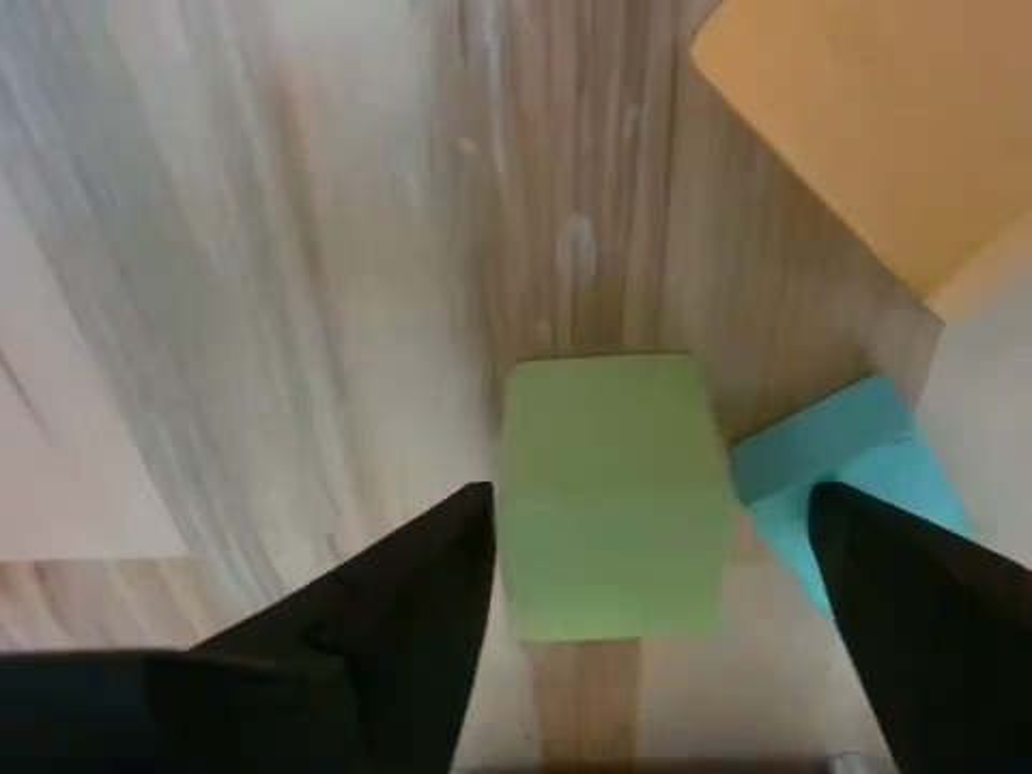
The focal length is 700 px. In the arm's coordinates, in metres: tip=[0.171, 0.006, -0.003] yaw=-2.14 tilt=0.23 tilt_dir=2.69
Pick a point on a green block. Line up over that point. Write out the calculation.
Green block: pixel (611, 495)
Going straight down, the gripper lands at: (656, 515)
Error right in the image ≈ -0.008 m
Error up in the image ≈ 0.023 m
Image right, in the arm's axes = (cos(yaw), sin(yaw)) = (cos(-2.14), sin(-2.14)) = (-0.539, -0.842)
Image up, in the arm's axes = (-sin(yaw), cos(yaw)) = (0.842, -0.539)
Move = error right × image right + error up × image up = -0.008 × (-0.539, -0.842) + 0.023 × (0.842, -0.539) = (0.024, -0.006) m
Goal = tip + move = (0.171, 0.006) + (0.024, -0.006) = (0.195, 0.000) m
Distance to move = √(0.024² + (-0.006)²) = 0.025 m
Already lined up (within 0.02 m)? 0.025 ≥ 0.02, so no
